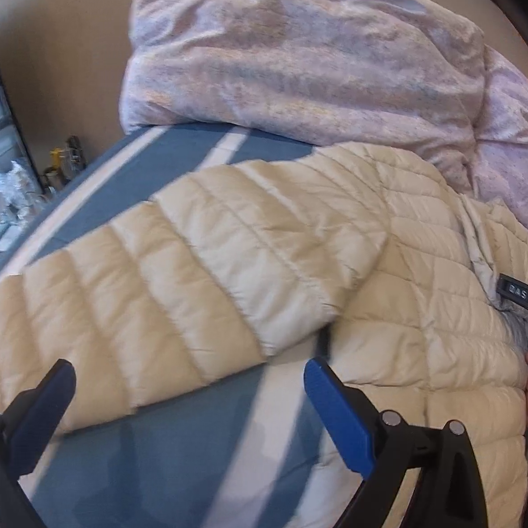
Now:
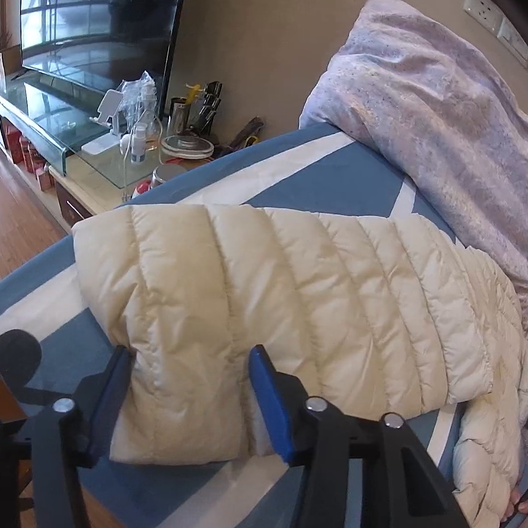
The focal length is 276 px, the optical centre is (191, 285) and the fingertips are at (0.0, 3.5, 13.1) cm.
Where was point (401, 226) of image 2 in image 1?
[162, 197]
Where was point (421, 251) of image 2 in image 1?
[182, 210]
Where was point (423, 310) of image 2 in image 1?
[179, 272]
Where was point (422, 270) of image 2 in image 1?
[185, 228]
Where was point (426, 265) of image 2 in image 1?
[188, 220]
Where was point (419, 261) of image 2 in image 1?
[178, 222]
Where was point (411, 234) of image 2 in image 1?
[171, 199]
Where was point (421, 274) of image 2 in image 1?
[187, 232]
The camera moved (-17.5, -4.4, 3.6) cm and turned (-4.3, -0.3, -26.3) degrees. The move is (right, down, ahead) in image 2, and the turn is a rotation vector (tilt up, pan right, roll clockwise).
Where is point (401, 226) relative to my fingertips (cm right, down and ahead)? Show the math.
In image 1: (162, 197)
Lens distortion: too large to triangulate
Depth by eye: about 19.2 cm
Right of the camera: about 19.1 cm
Down from the camera: about -5.4 cm
Offset = (right, down, depth) - fingertips = (19.1, -5.4, 19.2) - (0.0, 3.5, 13.1) = (19.1, -8.9, 6.1) cm
Would the fingertips close on that exact spot? no
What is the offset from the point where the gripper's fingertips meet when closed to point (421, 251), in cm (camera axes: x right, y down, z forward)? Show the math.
In image 1: (182, 210)
Lens distortion: too large to triangulate
Depth by eye: about 17.7 cm
Right of the camera: about 20.2 cm
Down from the camera: about -3.0 cm
Offset = (right, down, depth) - fingertips = (20.2, -3.0, 17.7) - (0.0, 3.5, 13.1) = (20.2, -6.5, 4.6) cm
Would the fingertips close on that exact spot? no
